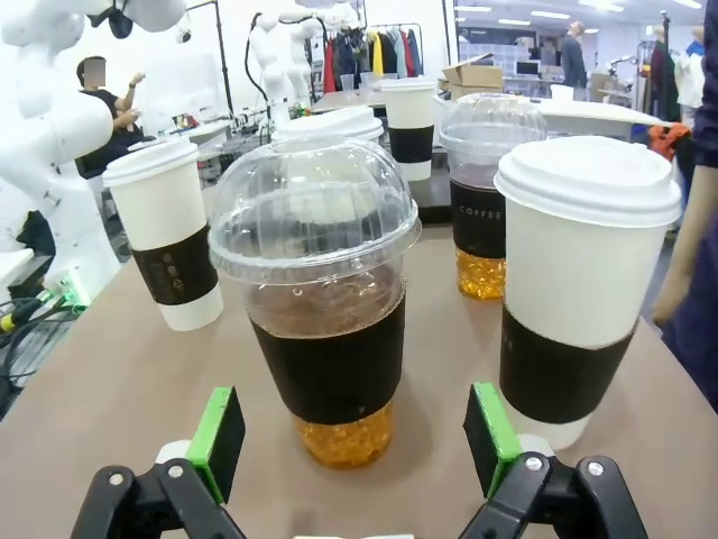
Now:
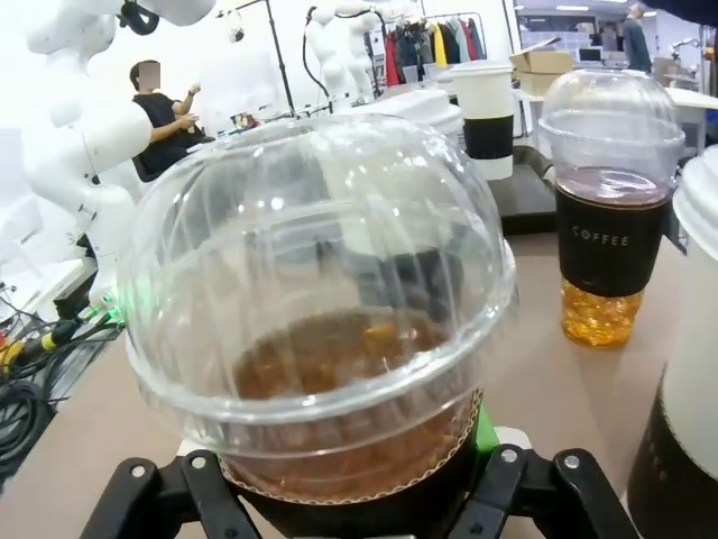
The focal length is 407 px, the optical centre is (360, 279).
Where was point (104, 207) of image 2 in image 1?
[68, 194]
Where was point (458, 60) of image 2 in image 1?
[395, 68]
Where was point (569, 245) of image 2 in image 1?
[459, 220]
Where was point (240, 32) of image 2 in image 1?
[188, 33]
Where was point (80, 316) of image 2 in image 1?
[38, 297]
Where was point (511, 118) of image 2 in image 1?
[431, 128]
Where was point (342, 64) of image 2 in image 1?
[282, 70]
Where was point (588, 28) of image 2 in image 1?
[528, 42]
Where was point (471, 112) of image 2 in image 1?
[397, 123]
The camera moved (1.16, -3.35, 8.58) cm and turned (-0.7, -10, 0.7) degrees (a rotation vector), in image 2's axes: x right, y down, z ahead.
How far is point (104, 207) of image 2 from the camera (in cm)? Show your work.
In image 1: (68, 194)
Lens distortion: too large to triangulate
Estimated depth ≈ 58.9 cm
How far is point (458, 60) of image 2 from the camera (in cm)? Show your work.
In image 1: (395, 68)
Lens distortion: too large to triangulate
Estimated depth ≈ 336.9 cm
